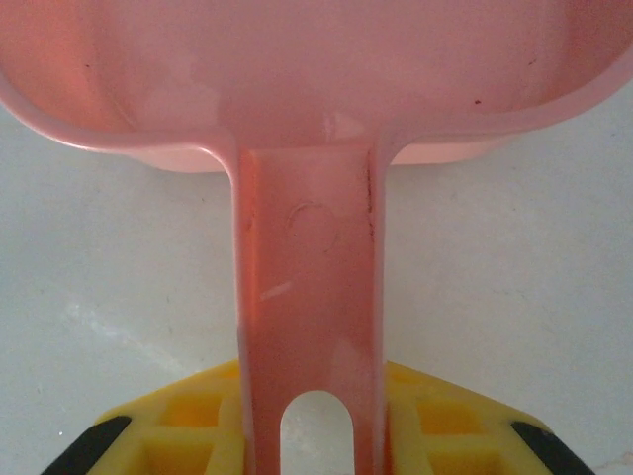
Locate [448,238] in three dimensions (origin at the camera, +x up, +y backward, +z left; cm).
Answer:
(0.0, -11.1, -3.8)

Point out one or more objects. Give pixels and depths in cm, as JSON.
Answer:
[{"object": "pink dustpan", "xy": [316, 69], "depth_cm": 10.6}]

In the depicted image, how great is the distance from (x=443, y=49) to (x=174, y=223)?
0.295 feet

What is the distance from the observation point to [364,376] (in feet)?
0.22

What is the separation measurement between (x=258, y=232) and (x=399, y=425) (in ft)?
0.13

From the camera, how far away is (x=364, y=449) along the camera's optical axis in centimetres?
6.6

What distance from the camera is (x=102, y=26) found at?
106mm

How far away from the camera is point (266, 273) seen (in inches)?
2.72

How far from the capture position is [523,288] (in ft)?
0.36

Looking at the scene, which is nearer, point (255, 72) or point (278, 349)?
point (278, 349)

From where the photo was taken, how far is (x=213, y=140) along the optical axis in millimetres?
64

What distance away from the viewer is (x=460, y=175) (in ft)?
0.36

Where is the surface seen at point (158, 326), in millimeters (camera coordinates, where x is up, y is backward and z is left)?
(-27, -116, 47)

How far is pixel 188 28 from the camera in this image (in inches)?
4.22

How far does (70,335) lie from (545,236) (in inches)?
5.67

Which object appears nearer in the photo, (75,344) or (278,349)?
(278,349)

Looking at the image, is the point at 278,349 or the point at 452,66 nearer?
the point at 278,349

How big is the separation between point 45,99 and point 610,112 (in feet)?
0.46
